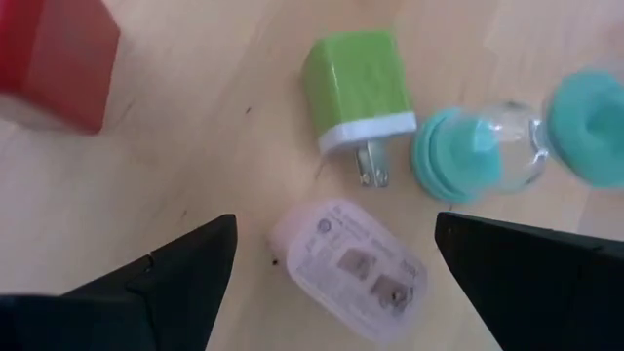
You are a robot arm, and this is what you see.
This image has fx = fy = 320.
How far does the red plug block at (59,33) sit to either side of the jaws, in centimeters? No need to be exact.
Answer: Left: 8 cm.
